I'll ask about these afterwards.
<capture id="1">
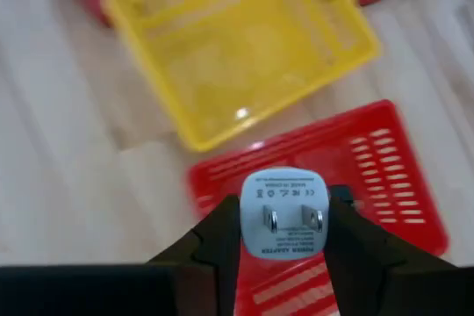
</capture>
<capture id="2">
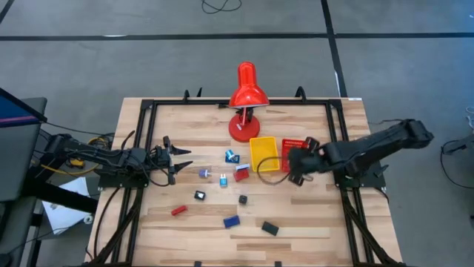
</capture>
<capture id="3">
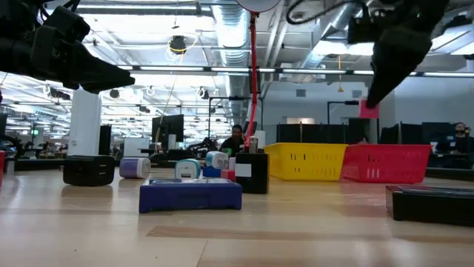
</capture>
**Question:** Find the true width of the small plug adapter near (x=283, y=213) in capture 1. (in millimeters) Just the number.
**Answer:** 29

